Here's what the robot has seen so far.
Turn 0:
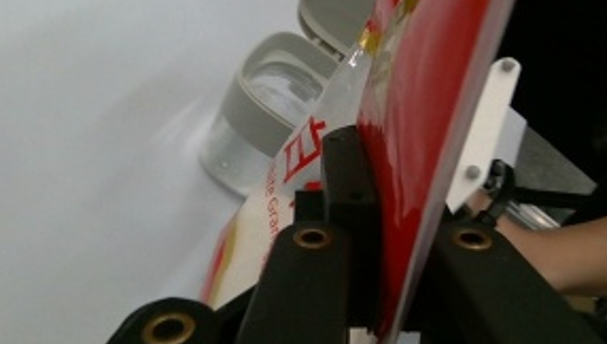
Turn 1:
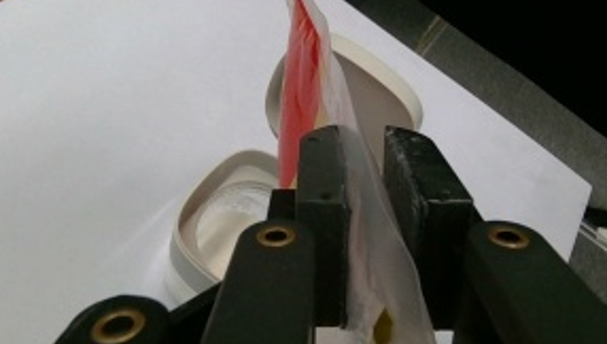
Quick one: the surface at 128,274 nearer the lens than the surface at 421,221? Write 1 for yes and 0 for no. 0
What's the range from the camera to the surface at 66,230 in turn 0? Close to 29.4 centimetres.
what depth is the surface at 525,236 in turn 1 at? Maybe 7.3 centimetres.
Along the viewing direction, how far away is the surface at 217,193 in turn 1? I'd say 25.0 centimetres.
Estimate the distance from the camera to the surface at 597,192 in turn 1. About 138.1 centimetres.
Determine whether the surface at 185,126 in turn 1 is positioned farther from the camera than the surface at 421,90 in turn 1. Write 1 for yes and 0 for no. 0
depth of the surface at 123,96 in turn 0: Its depth is about 35.5 centimetres.
